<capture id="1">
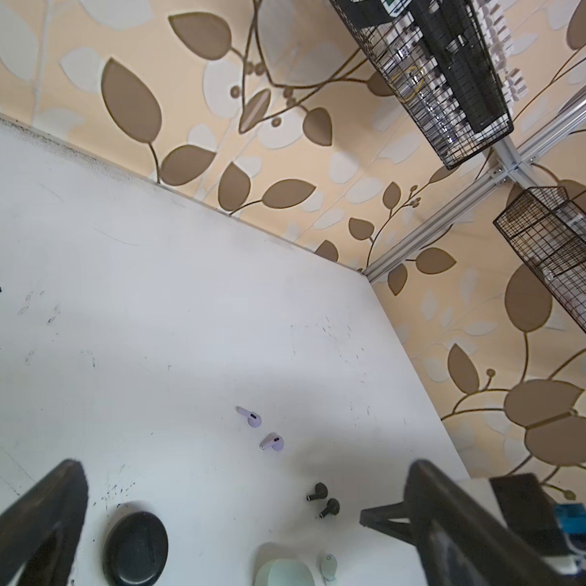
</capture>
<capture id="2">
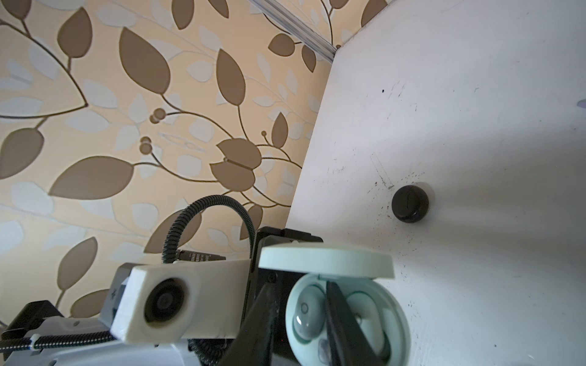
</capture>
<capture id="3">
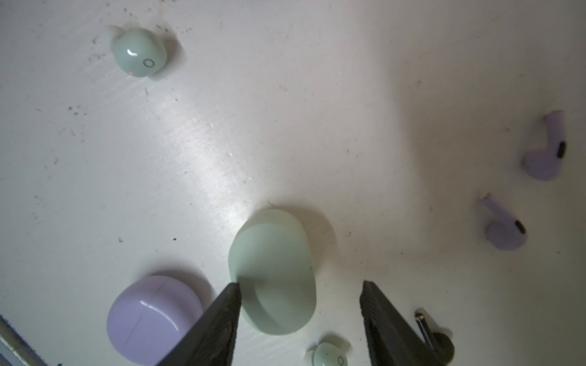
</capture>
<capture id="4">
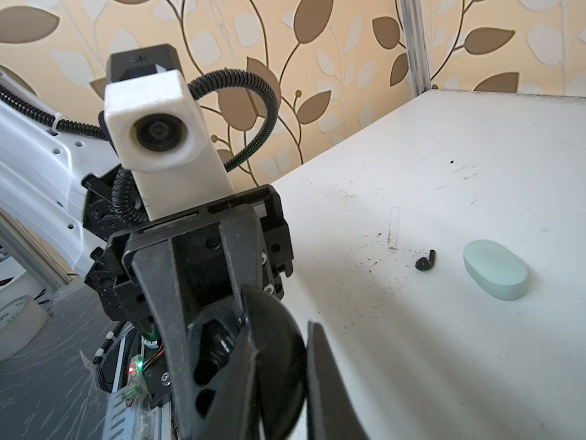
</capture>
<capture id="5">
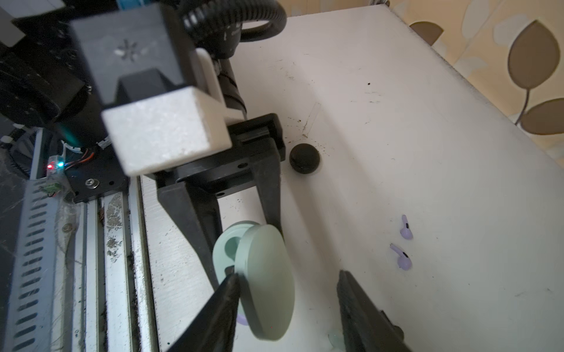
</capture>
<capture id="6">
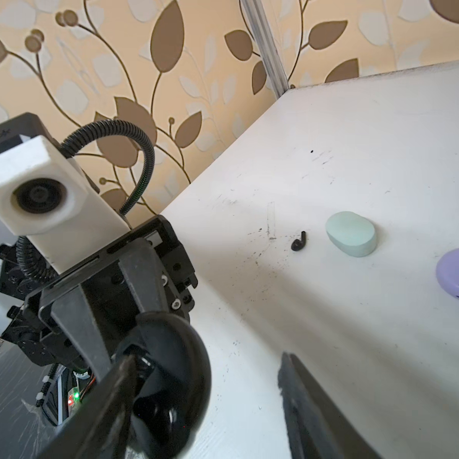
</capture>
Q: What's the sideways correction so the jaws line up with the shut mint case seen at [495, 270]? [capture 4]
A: Estimate: 211 millimeters right.
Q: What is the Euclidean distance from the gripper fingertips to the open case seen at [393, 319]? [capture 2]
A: The gap is 40 millimeters.
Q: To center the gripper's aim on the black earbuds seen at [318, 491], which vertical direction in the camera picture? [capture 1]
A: I'd say down.
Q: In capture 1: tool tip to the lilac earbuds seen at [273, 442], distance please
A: Approximately 322 millimeters.
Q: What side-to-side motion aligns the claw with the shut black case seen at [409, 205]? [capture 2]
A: Approximately 148 millimeters right.
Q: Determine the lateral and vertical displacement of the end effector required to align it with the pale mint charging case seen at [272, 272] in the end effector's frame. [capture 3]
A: Slide 12 millimeters left and 8 millimeters up.
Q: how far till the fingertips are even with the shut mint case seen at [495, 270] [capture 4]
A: Around 145 millimeters to go.
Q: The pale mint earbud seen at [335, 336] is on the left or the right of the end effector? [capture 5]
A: The answer is right.
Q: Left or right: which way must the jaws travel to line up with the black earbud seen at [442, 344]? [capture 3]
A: I'm going with right.
